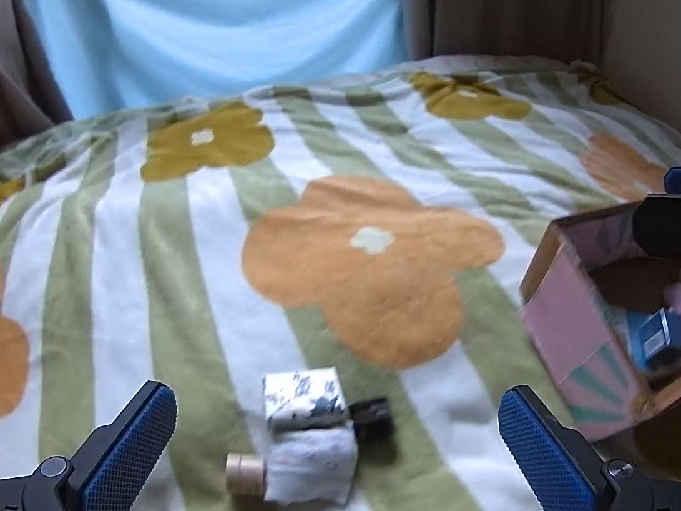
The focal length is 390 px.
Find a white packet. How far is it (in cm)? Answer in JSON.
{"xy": [303, 398], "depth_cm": 28.6}
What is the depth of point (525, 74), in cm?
83.3
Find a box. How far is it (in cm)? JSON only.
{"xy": [582, 333], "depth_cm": 25.0}
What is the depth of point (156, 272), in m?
0.398
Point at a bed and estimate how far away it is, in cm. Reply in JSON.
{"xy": [214, 283], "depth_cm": 39.4}
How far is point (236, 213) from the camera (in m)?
0.465
